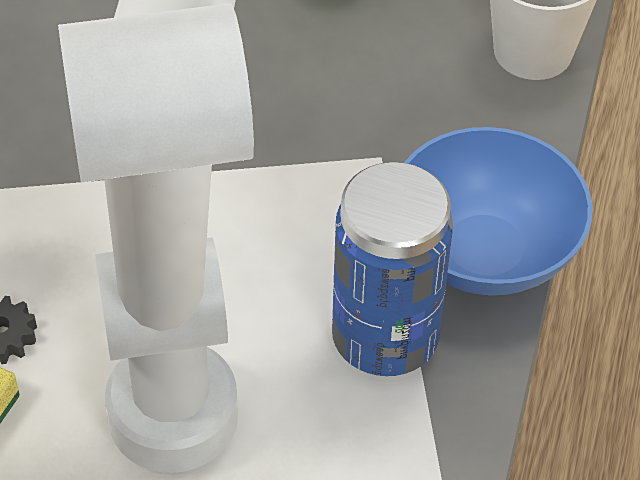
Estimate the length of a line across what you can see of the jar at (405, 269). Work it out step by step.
True span ≈ 6.9 cm
Endpoints: (334, 267), (447, 271)
Apparent span = sqrt((447 - 334)^2 + (271 - 267)^2) = 113 px
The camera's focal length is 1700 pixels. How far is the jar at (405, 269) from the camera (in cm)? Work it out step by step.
Distance from the camera = focal length * true span / apparent span = 1700 * 6.9 / 113 = 103.8 cm
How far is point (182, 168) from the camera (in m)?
0.663
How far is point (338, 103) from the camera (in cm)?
123.5
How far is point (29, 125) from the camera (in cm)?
121.8
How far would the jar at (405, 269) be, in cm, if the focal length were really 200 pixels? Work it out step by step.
Distance from the camera = focal length * true span / apparent span = 200 * 6.9 / 113 = 12.2 cm
